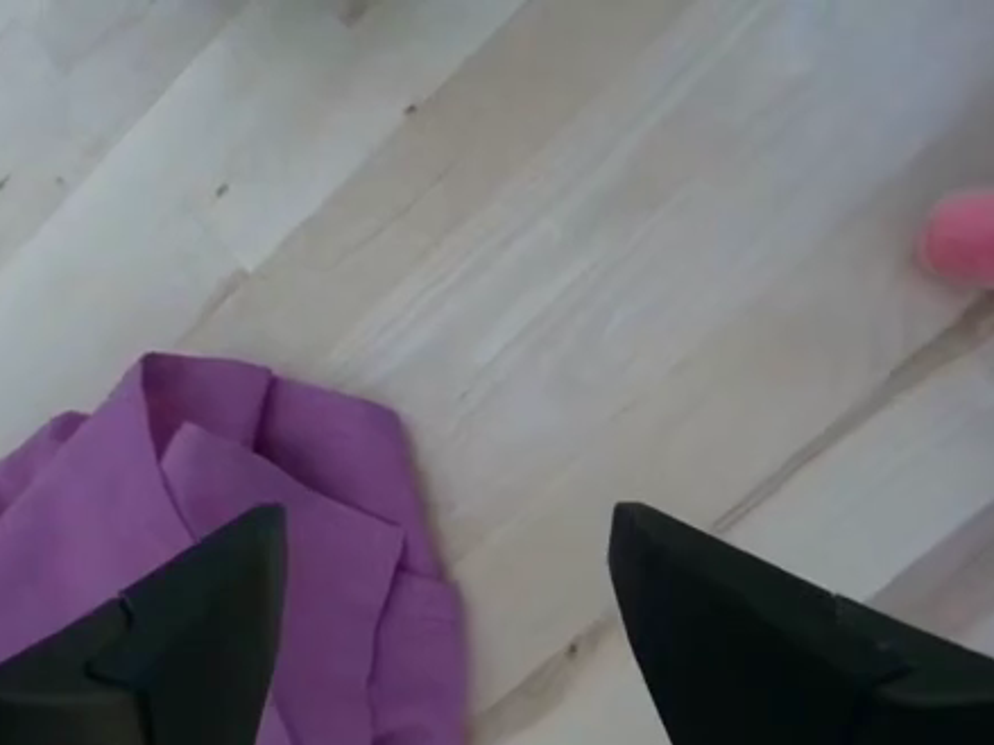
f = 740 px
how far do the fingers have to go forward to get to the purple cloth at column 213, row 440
11.8 cm

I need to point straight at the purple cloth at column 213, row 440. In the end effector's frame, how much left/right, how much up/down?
left by 6.6 cm and down by 3.1 cm

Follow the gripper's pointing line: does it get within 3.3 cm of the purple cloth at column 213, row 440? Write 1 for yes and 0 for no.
0

